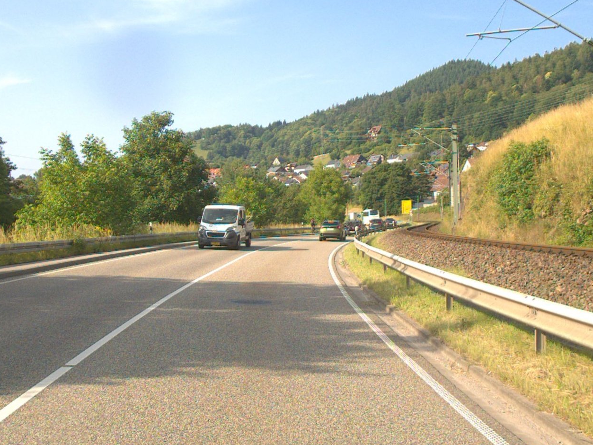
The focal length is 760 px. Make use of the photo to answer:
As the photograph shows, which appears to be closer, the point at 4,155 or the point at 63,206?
the point at 63,206

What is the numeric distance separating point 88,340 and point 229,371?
8.36 feet

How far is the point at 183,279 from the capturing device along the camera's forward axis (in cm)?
1984

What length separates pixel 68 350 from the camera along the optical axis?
878 centimetres

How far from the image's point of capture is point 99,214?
1392 inches

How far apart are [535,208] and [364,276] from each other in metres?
17.0

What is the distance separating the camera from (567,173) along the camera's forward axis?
32253 mm

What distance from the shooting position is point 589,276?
43.4ft

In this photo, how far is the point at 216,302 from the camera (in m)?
14.4

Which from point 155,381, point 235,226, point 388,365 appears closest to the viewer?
point 155,381

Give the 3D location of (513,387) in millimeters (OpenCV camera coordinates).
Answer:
(2005, 1460, 7185)

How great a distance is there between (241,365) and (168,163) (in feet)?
153

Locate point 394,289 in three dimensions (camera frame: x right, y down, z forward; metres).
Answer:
(2.01, 1.32, 15.84)

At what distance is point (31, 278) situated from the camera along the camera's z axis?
60.2 ft

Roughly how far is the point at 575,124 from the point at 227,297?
25.0m

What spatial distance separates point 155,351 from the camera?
889 cm

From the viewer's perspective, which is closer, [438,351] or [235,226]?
[438,351]

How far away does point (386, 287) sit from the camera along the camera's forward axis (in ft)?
56.2

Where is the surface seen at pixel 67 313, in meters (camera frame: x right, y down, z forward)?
(-3.68, 1.39, 12.15)

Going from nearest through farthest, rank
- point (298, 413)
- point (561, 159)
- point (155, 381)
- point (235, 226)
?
point (298, 413) < point (155, 381) < point (561, 159) < point (235, 226)

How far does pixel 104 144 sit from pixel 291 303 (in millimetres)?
26715

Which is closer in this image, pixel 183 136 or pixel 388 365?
pixel 388 365

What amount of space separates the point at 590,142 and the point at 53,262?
22.2m
